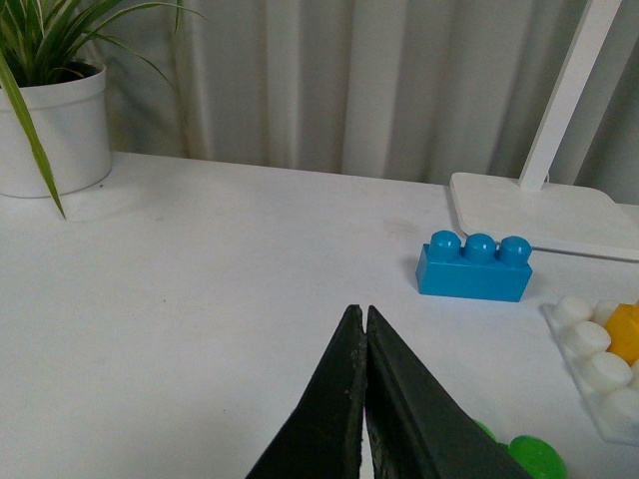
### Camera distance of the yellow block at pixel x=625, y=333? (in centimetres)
Its depth is about 30.1 cm.

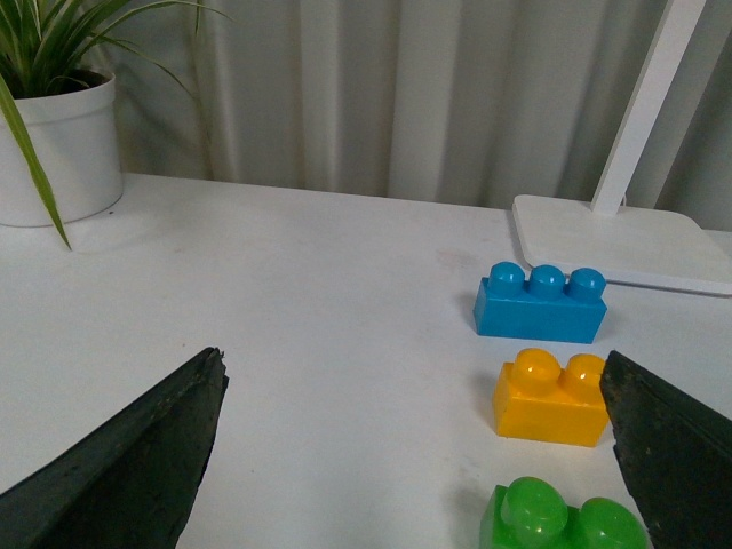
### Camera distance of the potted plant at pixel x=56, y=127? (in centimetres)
Its depth is about 42.3 cm.

